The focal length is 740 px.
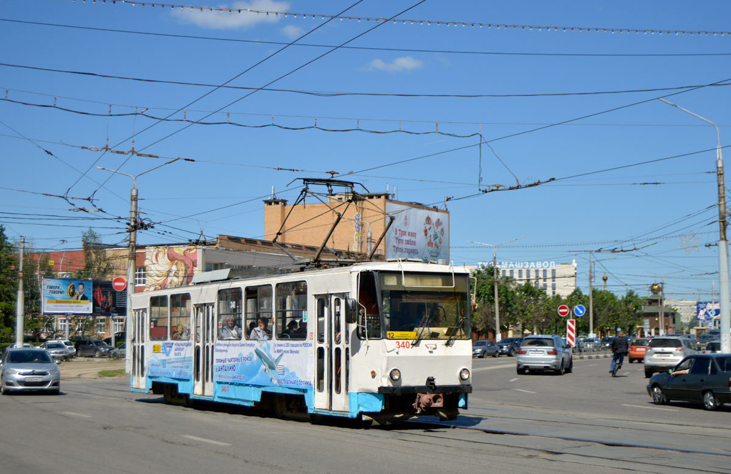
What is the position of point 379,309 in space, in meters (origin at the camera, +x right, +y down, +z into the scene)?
(0.24, 1.22, 12.39)

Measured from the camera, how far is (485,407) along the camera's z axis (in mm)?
17906

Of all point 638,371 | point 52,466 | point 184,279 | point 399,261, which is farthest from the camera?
point 184,279

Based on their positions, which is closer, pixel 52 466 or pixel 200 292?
pixel 52 466

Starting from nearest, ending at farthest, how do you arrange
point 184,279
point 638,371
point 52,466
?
point 52,466 < point 638,371 < point 184,279

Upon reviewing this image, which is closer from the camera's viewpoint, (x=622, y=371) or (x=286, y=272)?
(x=286, y=272)

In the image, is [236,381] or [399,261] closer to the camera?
[399,261]

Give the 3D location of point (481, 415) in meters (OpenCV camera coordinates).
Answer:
(2.41, 3.71, 15.38)

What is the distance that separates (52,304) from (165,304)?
1636 inches

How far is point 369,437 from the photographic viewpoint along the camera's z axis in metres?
11.4

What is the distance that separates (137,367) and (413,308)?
10397 millimetres

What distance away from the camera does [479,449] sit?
32.8 feet

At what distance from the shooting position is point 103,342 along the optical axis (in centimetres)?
5981

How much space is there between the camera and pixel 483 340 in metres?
56.9

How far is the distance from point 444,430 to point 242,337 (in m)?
4.99

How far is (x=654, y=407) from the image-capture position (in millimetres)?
18234

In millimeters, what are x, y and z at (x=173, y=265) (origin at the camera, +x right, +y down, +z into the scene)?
(-15079, 2277, 58281)

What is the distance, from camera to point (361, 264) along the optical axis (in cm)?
1303

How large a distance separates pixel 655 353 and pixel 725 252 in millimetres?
5726

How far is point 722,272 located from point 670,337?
5316 mm

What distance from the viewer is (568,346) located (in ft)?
115

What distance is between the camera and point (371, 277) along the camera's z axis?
40.9ft

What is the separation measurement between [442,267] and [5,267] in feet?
176
